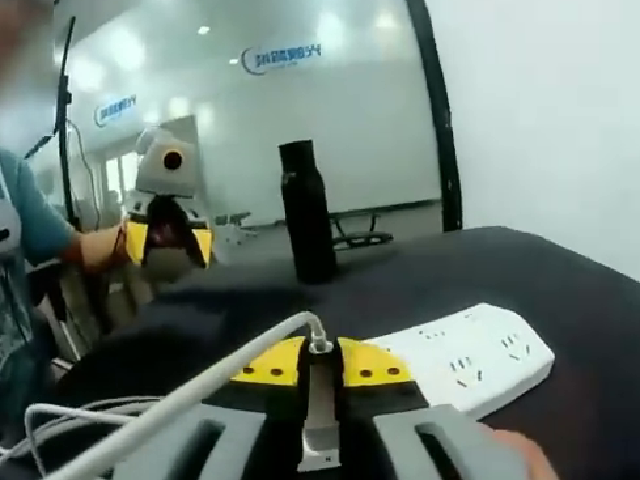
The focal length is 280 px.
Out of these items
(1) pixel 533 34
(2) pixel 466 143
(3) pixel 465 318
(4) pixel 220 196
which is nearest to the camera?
(3) pixel 465 318

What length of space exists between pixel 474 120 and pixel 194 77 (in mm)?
810

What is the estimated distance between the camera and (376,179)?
2.477 ft

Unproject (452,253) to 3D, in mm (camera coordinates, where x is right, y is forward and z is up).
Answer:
(224, 434, -27)

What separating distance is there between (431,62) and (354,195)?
45.8 centimetres

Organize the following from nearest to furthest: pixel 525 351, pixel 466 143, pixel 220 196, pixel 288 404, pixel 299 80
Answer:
1. pixel 288 404
2. pixel 525 351
3. pixel 466 143
4. pixel 299 80
5. pixel 220 196

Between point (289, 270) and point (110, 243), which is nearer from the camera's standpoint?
point (110, 243)

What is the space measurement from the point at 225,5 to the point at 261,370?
3.265 ft

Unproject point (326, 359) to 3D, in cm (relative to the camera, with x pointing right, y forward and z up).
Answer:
(0.3, 11.0, -5.1)

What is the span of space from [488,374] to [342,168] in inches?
26.68

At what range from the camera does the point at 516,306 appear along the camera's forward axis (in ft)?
0.794

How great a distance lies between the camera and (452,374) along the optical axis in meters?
0.151

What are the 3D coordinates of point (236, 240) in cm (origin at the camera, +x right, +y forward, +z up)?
(-25.7, 82.3, -0.3)

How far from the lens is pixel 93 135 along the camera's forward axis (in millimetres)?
741

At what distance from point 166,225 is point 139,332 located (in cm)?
15.9

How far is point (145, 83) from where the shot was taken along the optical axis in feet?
2.266

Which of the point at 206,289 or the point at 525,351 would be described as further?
the point at 206,289

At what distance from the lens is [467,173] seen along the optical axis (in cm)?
63.3

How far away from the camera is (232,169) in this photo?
765 millimetres

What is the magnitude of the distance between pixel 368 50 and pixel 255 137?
0.420 metres

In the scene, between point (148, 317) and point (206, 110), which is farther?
point (206, 110)

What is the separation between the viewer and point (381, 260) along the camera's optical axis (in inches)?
18.35

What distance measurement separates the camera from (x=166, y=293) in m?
0.434
